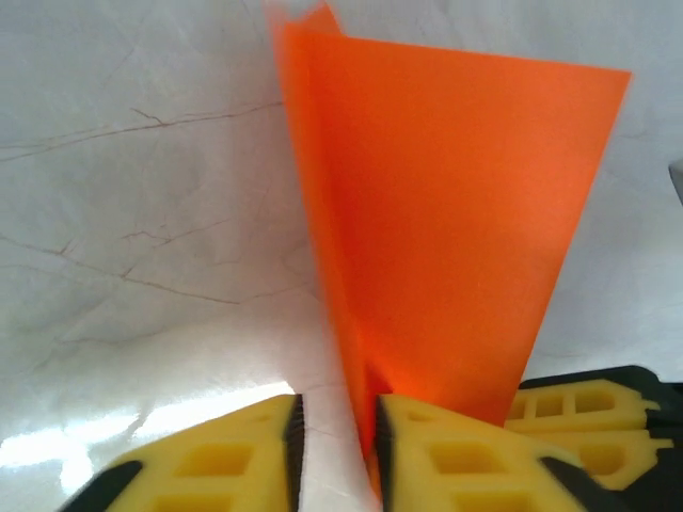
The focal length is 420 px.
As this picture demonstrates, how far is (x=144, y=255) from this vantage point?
10.7cm

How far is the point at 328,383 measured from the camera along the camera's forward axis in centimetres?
13.6

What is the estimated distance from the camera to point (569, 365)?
186mm

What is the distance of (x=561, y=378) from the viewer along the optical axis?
0.133 metres

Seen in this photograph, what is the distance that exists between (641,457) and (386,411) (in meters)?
0.065

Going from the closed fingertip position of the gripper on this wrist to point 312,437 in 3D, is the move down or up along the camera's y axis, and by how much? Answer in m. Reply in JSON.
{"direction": "down", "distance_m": 0.024}

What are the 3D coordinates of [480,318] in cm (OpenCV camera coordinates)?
(3.7, 1.5, 10.6)

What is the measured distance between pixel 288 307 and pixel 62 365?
0.196 feet

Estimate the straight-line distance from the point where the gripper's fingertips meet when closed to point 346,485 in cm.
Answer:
6.9

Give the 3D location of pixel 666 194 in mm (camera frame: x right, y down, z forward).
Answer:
(156, -30, 196)

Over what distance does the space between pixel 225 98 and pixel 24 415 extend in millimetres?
94

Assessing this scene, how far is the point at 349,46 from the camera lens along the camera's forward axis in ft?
0.326

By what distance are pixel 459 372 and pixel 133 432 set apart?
89 millimetres

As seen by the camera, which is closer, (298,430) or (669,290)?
(298,430)

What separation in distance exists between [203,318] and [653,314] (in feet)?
0.709

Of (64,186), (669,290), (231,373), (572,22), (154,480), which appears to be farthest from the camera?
(669,290)

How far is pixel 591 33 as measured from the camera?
0.523ft

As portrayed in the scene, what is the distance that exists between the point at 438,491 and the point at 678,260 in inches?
8.78

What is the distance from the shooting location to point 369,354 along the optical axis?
0.369 feet

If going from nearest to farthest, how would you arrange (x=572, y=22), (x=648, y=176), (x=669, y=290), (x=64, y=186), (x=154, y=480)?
(x=154, y=480) → (x=64, y=186) → (x=572, y=22) → (x=648, y=176) → (x=669, y=290)

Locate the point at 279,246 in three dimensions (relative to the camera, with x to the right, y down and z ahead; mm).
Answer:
(-16, -3, 122)

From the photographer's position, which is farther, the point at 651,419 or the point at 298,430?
the point at 651,419

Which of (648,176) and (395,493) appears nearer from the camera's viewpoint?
(395,493)

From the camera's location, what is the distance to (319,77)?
4.10 inches

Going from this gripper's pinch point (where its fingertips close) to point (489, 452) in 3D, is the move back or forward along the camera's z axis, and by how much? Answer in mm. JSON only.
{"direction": "back", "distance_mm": 28}

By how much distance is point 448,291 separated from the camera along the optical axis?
0.106 meters

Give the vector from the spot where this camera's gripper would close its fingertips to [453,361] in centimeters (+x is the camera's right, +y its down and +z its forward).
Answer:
(3.0, -0.8, 1.7)
